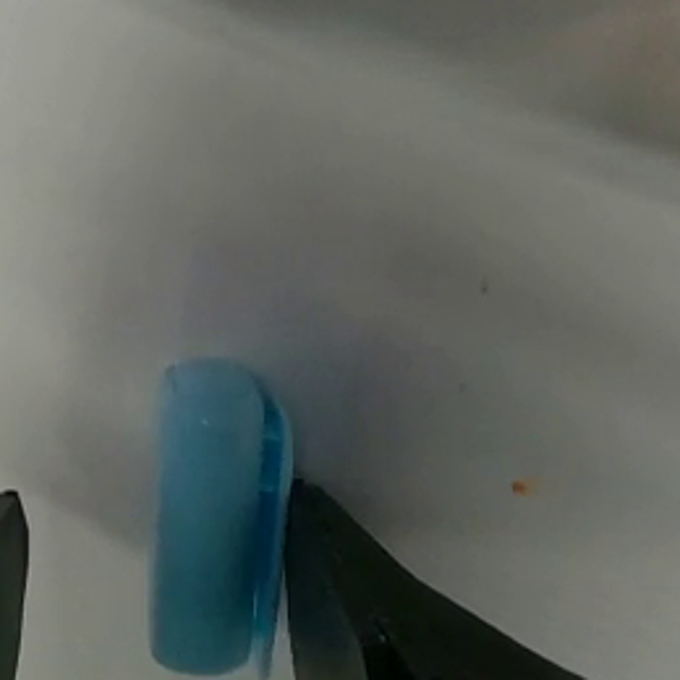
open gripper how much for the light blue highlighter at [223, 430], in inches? ~0.7 inches
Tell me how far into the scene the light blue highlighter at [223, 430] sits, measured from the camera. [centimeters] ~14.0 centimeters
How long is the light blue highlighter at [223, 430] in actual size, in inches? ~1.7 inches
